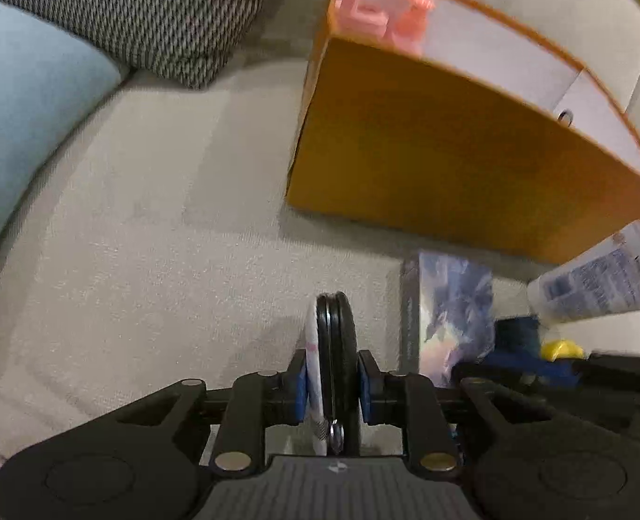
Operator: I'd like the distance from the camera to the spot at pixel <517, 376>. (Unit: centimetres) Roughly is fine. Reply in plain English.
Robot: The camera is 14 centimetres from the spot at pixel <517, 376>.
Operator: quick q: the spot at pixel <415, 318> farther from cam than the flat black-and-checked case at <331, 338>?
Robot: Yes
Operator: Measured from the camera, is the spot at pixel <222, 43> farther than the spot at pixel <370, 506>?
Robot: Yes
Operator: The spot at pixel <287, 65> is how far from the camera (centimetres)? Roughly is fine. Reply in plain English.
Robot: Estimated at 29 centimetres.
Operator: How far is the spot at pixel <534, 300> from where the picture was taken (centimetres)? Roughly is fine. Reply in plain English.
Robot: About 23 centimetres.
